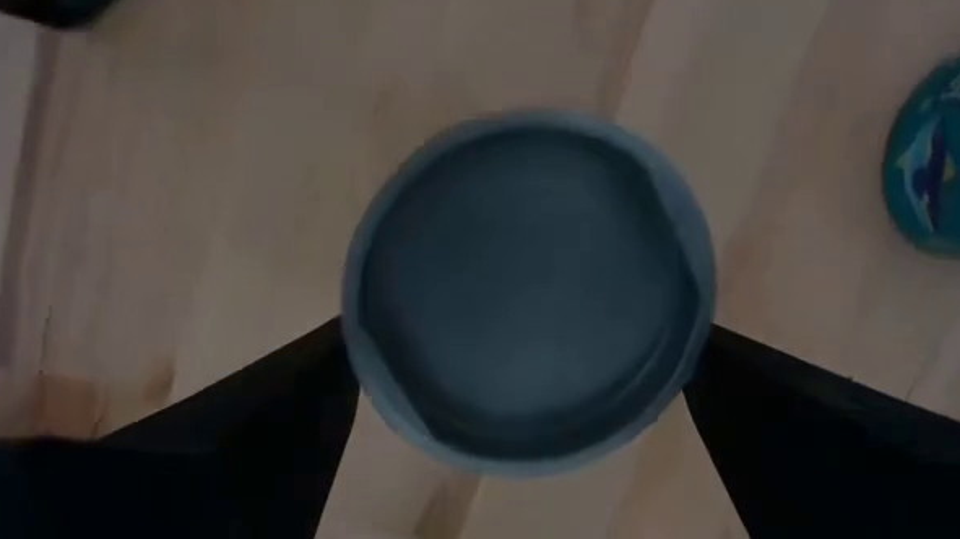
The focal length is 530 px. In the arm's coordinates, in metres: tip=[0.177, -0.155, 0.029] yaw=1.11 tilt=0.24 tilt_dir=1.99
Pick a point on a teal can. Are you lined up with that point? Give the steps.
Teal can: pixel (939, 159)
Where the gripper would land: (528, 343)
Offset right in the picture: about 0.114 m
Offset up in the picture: about 0.038 m
Picture right, in the arm's axes = (cos(yaw), sin(yaw)) = (cos(1.11), sin(1.11)) = (0.445, 0.896)
Picture up, in the arm's axes = (-sin(yaw), cos(yaw)) = (-0.896, 0.445)
Move = offset right * picture right + offset up * picture up = 0.114 * (0.445, 0.896) + 0.038 * (-0.896, 0.445) = (0.017, 0.119) m
Goal = tip + move = (0.177, -0.155) + (0.017, 0.119) = (0.194, -0.036) m
Length of the move = sqrt(0.017^2 + 0.119^2) = 0.120 m
Lined up (within 0.02 m)? 0.120 >= 0.02, so no
